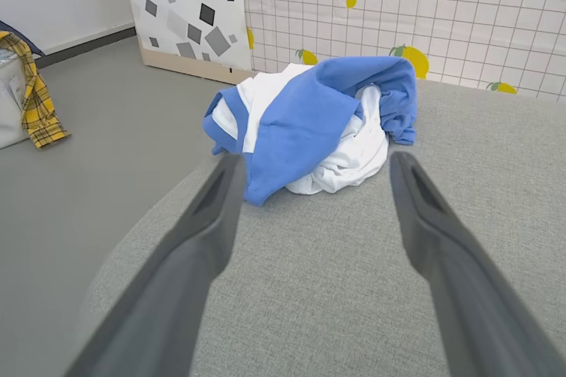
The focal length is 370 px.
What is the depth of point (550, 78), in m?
0.93
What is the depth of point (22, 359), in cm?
57.4
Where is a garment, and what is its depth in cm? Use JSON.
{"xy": [292, 107], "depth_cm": 31.7}
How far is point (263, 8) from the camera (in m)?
1.18
